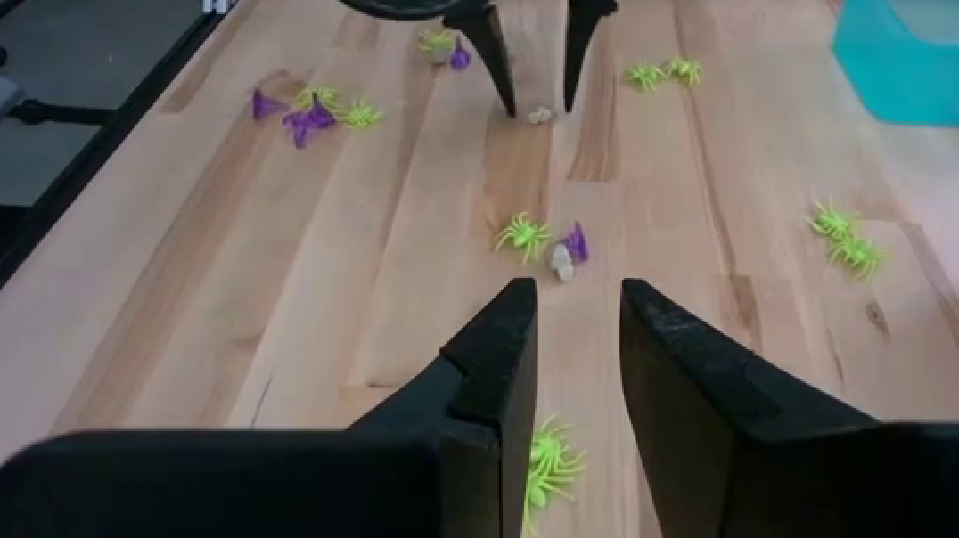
1. Horizontal alignment with the green spider at (528,236) requires moving which way, left or right?
left
2. Move the end effector until it points at the teal bin at (940,57) — how far in each direction, sideways and vertical, in inches? A rough figure will do. Positive means left and down.
-10, -1
